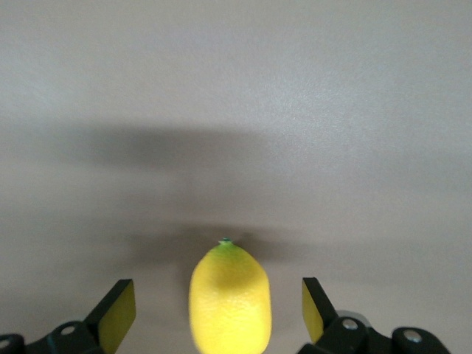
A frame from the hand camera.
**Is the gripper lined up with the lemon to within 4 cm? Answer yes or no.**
yes

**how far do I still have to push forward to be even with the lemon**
1.8 cm

